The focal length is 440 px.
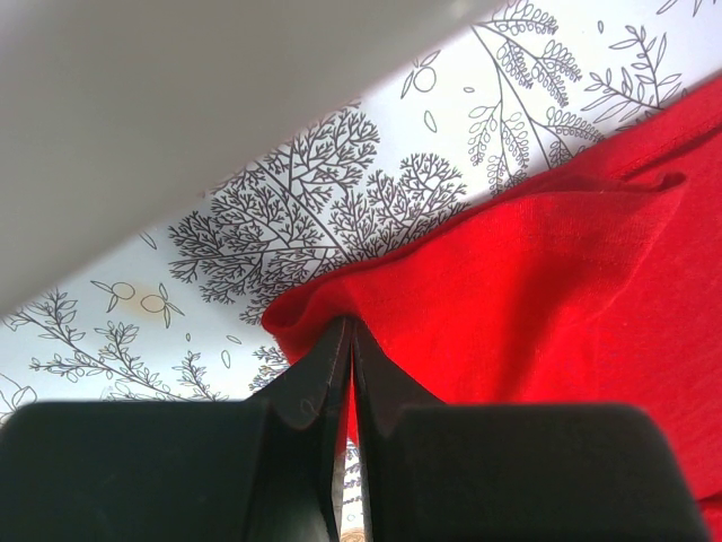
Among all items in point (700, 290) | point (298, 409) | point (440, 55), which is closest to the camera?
point (298, 409)

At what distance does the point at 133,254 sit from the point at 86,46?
0.167 feet

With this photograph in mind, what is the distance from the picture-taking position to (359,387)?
87 millimetres

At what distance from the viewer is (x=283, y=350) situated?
148 millimetres

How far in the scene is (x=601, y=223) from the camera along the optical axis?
12.3 centimetres

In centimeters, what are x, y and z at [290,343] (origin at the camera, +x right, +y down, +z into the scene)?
(-2.0, 2.2, 14.4)

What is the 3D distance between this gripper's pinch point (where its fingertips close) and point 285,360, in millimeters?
26

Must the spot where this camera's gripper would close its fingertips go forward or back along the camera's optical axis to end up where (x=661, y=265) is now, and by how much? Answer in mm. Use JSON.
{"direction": "forward", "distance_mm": 19}

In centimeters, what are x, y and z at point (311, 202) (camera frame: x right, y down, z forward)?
(-1.1, -2.0, 12.0)

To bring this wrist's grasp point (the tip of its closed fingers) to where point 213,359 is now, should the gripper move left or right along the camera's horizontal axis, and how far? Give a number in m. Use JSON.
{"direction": "left", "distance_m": 0.045}

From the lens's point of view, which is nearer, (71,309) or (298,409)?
(298,409)

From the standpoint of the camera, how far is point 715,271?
0.177 metres

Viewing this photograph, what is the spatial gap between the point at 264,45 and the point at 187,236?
0.052 m

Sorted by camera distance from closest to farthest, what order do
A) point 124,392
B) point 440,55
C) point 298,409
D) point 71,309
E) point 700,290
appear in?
point 298,409 → point 440,55 → point 71,309 → point 124,392 → point 700,290

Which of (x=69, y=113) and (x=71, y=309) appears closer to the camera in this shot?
(x=69, y=113)

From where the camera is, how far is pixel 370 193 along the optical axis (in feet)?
0.401

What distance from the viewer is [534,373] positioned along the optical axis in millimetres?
171

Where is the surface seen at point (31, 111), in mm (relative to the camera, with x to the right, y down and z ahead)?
(-67, -34, 92)

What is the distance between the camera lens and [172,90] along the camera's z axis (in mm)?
95

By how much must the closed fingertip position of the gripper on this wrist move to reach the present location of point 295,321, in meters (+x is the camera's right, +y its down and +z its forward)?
(-0.017, -0.003, -0.010)

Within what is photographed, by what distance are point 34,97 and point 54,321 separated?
6.4 cm

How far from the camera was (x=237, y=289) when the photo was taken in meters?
0.133

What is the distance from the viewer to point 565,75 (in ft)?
0.369

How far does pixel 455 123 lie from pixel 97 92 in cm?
8.4

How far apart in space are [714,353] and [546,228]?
0.163 meters

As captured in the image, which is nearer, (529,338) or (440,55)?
(440,55)
